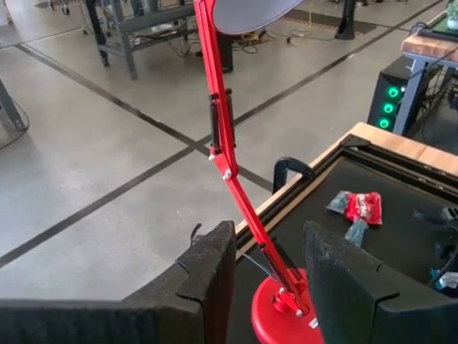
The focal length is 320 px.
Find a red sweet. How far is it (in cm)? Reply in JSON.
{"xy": [363, 208], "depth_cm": 66.0}
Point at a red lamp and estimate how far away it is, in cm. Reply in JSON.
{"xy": [284, 317], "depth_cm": 48.1}
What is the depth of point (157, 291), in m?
0.061
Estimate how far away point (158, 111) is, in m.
2.871
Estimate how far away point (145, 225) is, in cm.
183.3
